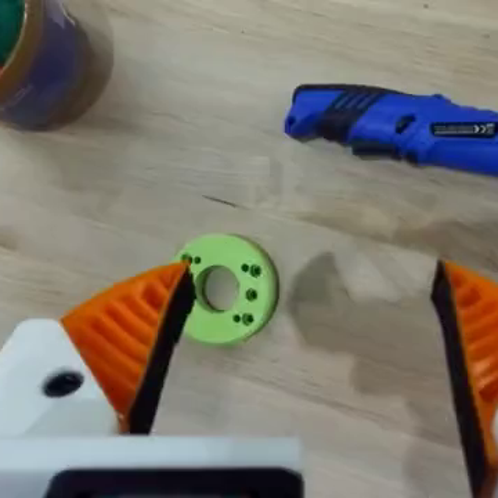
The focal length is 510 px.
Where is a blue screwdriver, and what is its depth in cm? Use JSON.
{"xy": [423, 130], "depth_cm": 33.8}
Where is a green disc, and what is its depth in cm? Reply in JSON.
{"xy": [215, 327], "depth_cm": 39.9}
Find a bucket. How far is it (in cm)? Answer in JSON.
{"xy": [28, 96], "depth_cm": 39.1}
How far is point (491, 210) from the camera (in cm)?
38.9
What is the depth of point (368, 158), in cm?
37.4
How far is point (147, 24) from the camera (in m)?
0.450
